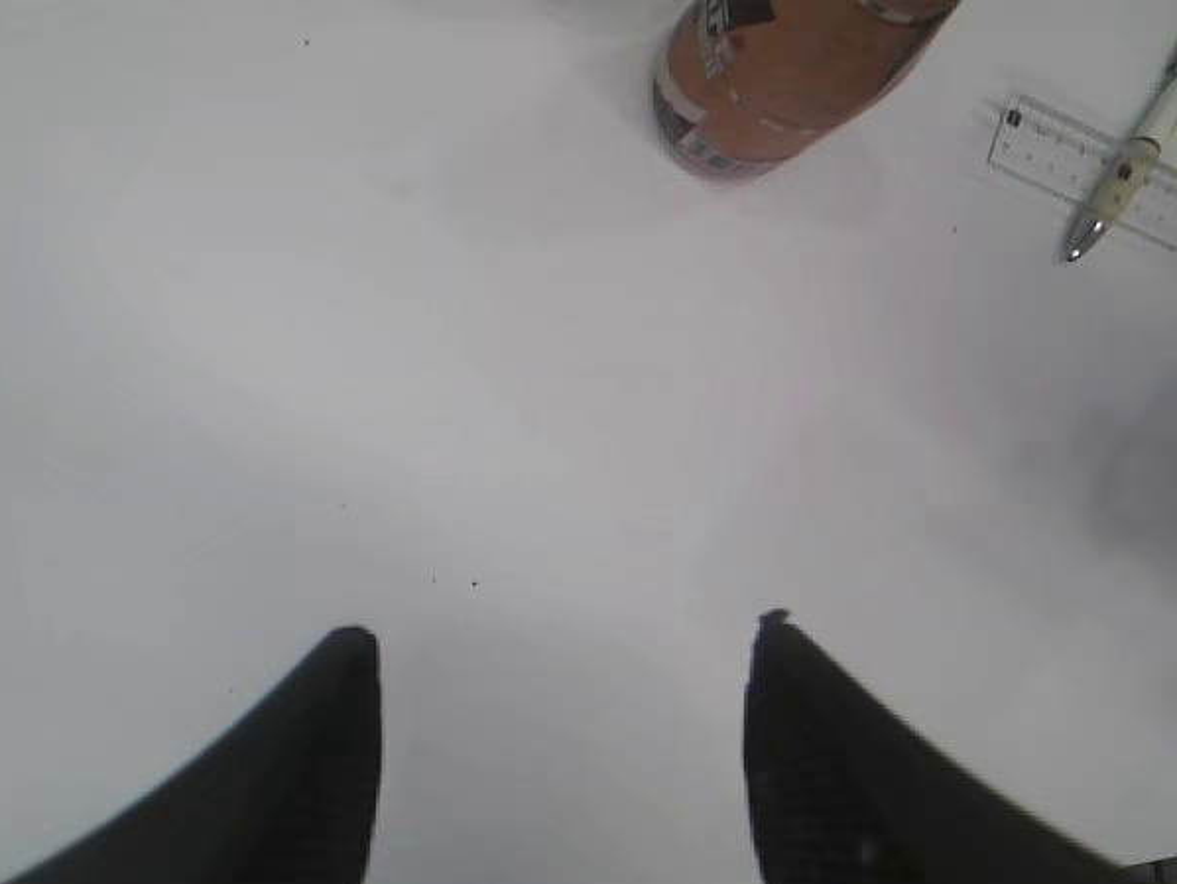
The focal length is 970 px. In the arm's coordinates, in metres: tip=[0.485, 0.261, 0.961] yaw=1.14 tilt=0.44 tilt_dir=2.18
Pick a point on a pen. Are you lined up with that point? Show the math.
Pen: at (1126, 176)
Going straight down, the gripper lands at: (417, 540)
Offset right in the picture ≈ 0.256 m
Offset up in the picture ≈ 0.132 m
Picture right, in the arm's axes = (cos(yaw), sin(yaw)) = (cos(1.14), sin(1.14)) = (0.418, 0.909)
Picture up, in the arm's axes = (-sin(yaw), cos(yaw)) = (-0.909, 0.418)
Move = offset right · picture right + offset up · picture up = 0.256 · (0.418, 0.909) + 0.132 · (-0.909, 0.418) = (-0.013, 0.288) m
New position = tip + move = (0.485, 0.261) + (-0.013, 0.288) = (0.472, 0.549) m
Distance to move = √((-0.013)² + 0.288²) = 0.288 m
Lined up (within 0.02 m)? 0.288 ≥ 0.02, so no
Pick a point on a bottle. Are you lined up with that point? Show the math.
Bottle: at (754, 77)
Going straight down, the gripper lands at: (417, 540)
Offset right in the picture ≈ 0.083 m
Offset up in the picture ≈ 0.131 m
Picture right, in the arm's axes = (cos(yaw), sin(yaw)) = (cos(1.14), sin(1.14)) = (0.418, 0.909)
Picture up, in the arm's axes = (-sin(yaw), cos(yaw)) = (-0.909, 0.418)
Move = offset right · picture right + offset up · picture up = 0.083 · (0.418, 0.909) + 0.131 · (-0.909, 0.418) = (-0.084, 0.130) m
New position = tip + move = (0.485, 0.261) + (-0.084, 0.130) = (0.401, 0.391) m
Distance to move = √((-0.084)² + 0.130²) = 0.155 m
Lined up (within 0.02 m)? 0.155 ≥ 0.02, so no
